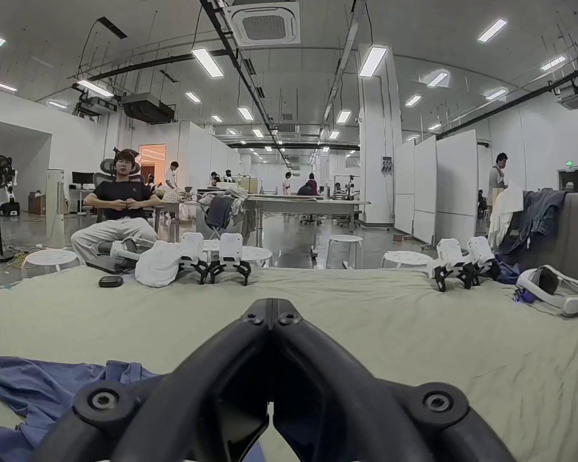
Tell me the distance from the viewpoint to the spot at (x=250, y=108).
23.8 feet
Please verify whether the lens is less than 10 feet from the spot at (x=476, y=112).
no
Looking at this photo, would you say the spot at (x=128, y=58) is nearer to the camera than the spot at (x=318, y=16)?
no
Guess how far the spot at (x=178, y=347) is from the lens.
1.5 feet
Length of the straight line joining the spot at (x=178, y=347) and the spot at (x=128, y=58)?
26.4 feet
